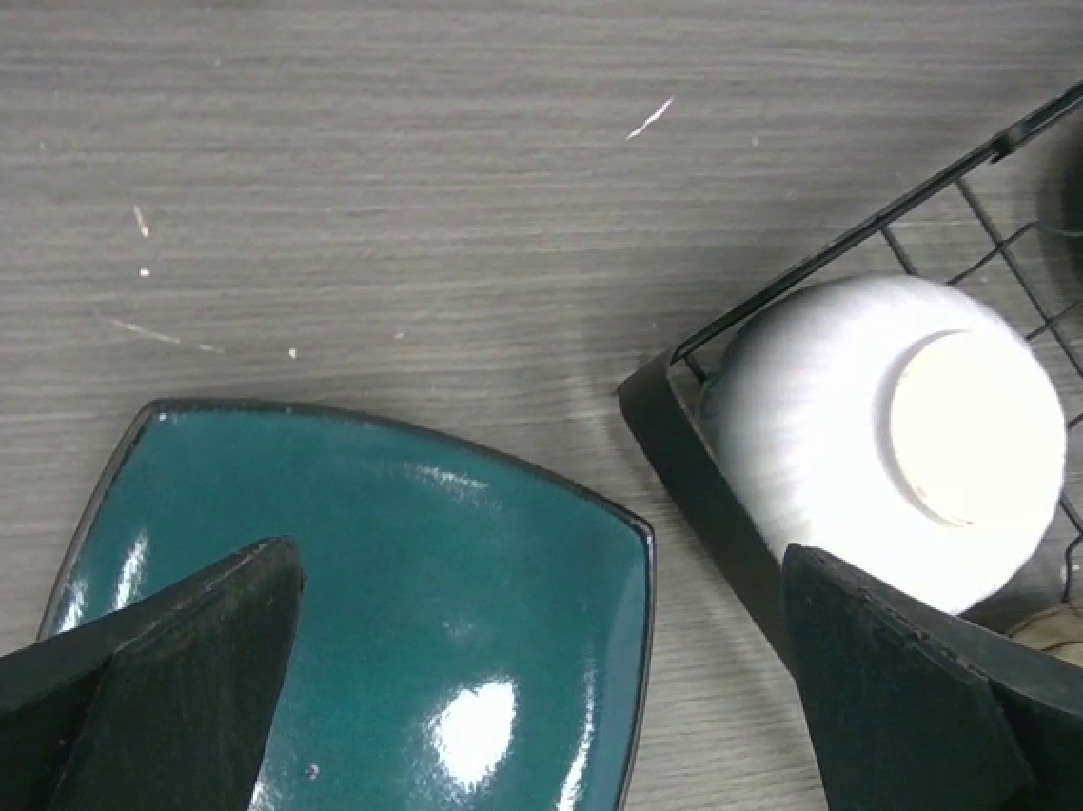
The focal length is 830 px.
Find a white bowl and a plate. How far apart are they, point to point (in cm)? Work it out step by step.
White bowl: pixel (886, 427), depth ~ 21.7 cm
Plate: pixel (436, 798), depth ~ 26.2 cm
Offset in the image plane ~ 17.1 cm
Depth offset = 26.2 - 21.7 = 4.5 cm
Distance = sqrt(offset in the image plane**2 + depth offset**2) = sqrt(17.1**2 + 4.5**2) = 17.7 cm
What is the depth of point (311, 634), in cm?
25.9
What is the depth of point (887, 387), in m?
0.219
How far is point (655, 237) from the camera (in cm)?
30.8
